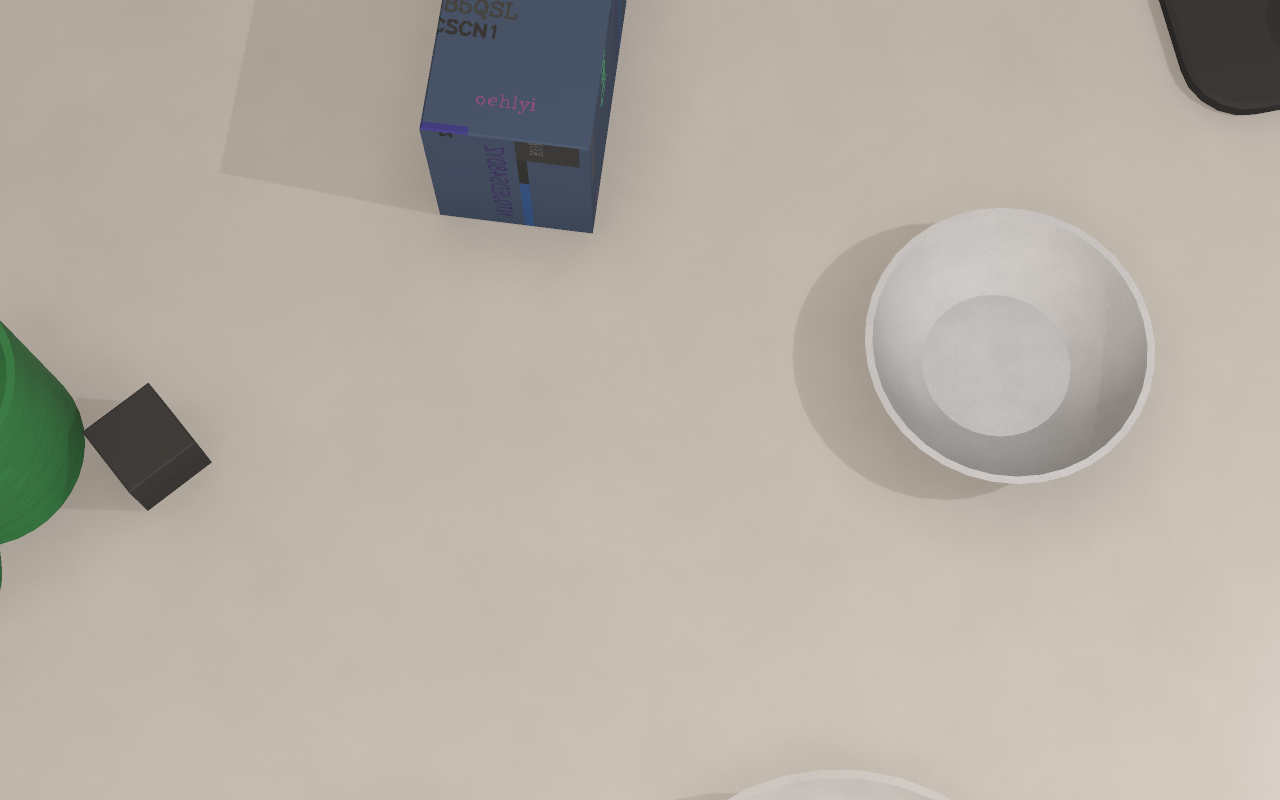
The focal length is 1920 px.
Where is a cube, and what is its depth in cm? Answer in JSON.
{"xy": [146, 447], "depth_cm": 74.6}
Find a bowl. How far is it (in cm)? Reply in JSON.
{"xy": [1010, 345], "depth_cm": 79.0}
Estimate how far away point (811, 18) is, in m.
0.836
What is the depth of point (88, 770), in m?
0.742
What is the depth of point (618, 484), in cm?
77.6
